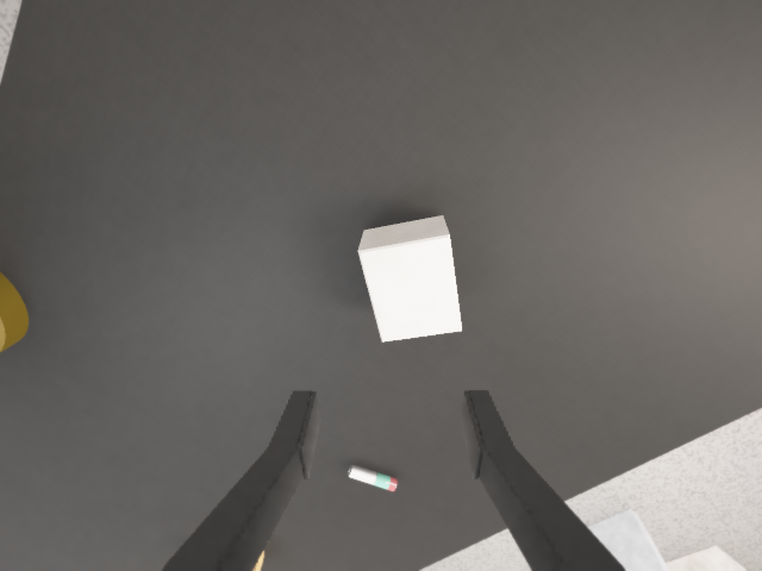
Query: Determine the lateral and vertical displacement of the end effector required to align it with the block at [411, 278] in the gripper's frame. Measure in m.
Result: right 0.012 metres, then up 0.012 metres
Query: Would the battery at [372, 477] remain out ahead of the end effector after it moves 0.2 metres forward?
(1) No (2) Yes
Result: (1) No
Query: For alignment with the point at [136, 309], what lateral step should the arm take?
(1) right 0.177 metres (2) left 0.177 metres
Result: (2) left 0.177 metres
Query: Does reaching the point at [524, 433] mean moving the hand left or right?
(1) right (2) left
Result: (1) right
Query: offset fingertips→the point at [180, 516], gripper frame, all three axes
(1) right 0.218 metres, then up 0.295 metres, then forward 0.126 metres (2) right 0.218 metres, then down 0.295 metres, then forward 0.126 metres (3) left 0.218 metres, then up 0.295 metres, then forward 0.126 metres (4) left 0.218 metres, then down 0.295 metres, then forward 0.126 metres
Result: (4) left 0.218 metres, then down 0.295 metres, then forward 0.126 metres
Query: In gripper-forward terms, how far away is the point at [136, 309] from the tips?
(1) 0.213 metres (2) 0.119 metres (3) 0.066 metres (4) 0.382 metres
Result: (2) 0.119 metres
